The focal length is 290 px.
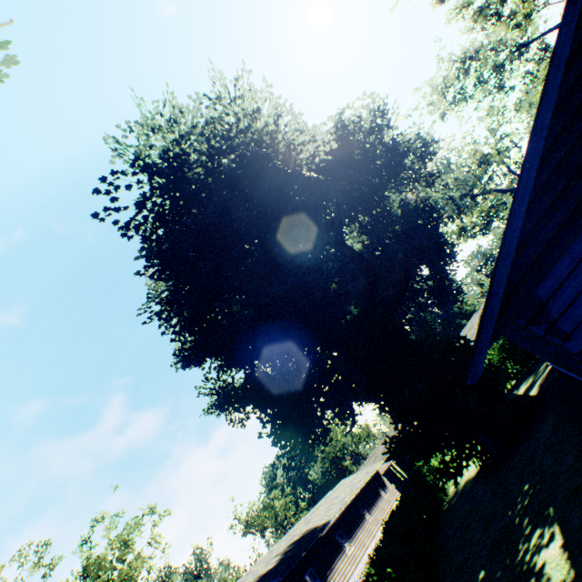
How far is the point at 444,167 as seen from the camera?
78.4 ft

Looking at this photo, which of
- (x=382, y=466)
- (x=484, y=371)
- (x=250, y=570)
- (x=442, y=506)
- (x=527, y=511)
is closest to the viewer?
(x=527, y=511)

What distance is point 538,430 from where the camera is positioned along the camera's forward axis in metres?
13.2

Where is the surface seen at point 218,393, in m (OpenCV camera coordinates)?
(-6.10, 8.63, 24.55)

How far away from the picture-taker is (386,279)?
24.3 m

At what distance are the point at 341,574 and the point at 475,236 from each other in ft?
172

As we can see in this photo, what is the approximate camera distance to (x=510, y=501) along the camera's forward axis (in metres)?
10.8

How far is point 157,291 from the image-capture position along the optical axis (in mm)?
27688

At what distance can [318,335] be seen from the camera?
18.7m

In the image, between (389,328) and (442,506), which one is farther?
(442,506)

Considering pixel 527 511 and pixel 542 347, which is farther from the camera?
pixel 527 511

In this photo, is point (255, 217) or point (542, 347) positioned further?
point (255, 217)

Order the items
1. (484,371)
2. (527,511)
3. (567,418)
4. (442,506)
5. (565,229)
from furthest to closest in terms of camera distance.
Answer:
(442,506)
(484,371)
(567,418)
(527,511)
(565,229)

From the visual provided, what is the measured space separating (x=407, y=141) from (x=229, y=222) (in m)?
12.1

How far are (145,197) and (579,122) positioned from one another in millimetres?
14065

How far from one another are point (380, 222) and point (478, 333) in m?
18.8

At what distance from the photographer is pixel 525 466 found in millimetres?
11836

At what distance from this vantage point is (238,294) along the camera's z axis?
20.7 meters

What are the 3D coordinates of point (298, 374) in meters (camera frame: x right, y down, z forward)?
(0.56, 6.08, 21.27)

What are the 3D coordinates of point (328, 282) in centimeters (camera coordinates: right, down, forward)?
(250, -57, 1931)

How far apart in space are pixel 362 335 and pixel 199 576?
330 feet

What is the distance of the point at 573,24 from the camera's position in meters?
4.55

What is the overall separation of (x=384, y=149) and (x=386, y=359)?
13762 mm
